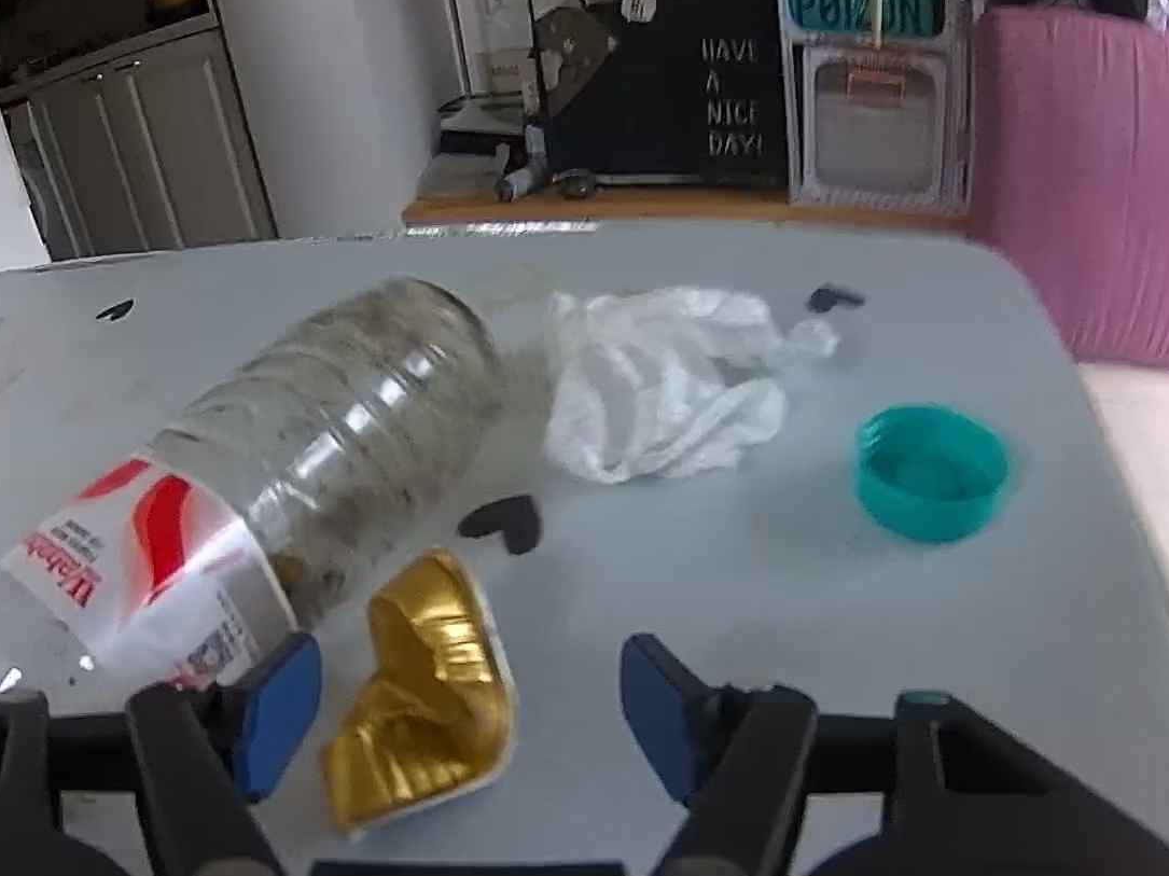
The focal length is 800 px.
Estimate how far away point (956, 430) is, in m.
0.22
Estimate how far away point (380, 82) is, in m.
1.97
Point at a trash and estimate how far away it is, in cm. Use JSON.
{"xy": [646, 400], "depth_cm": 23.9}
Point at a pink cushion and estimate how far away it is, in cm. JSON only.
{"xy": [1118, 142], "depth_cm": 115.8}
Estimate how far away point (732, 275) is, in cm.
36.6
